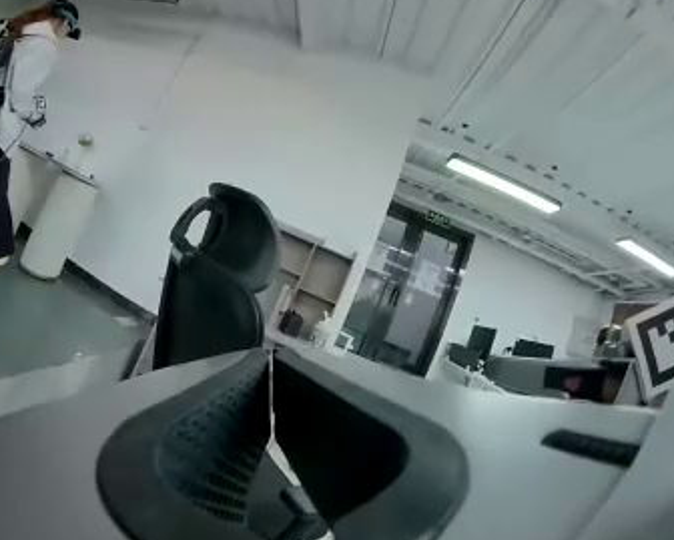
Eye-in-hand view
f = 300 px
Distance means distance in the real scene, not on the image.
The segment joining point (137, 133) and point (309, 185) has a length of 145.6 cm.
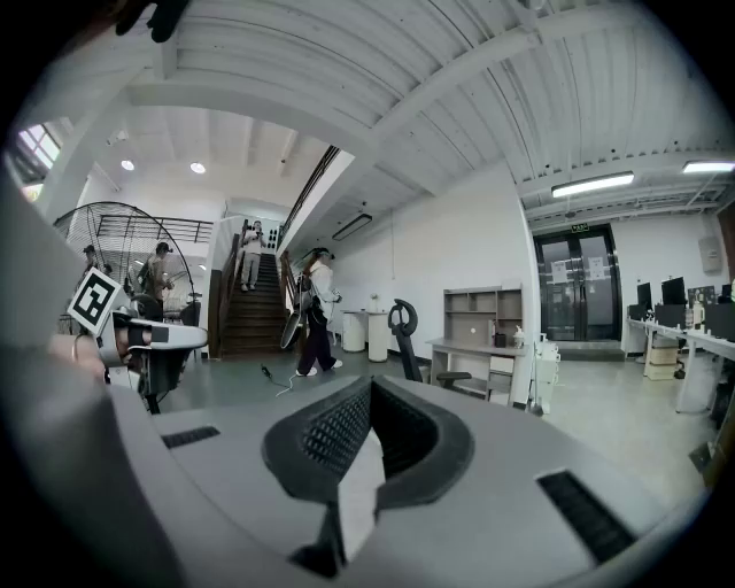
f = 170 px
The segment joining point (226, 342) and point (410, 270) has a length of 323.8 cm.
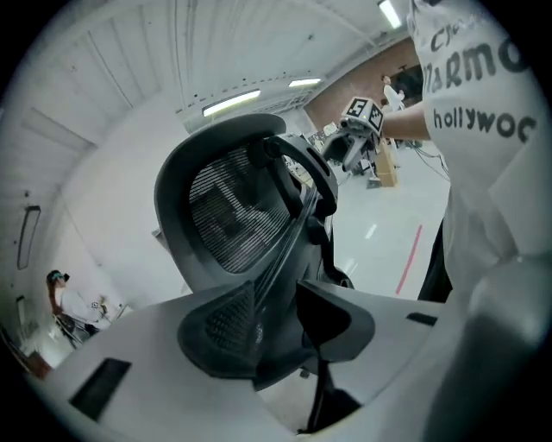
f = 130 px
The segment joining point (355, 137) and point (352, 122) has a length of 4.3 cm.
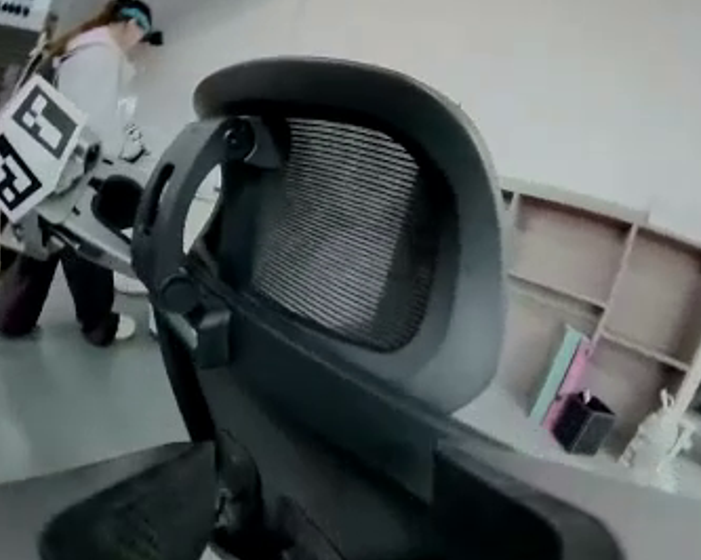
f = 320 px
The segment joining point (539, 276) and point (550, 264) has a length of 4.7 cm.
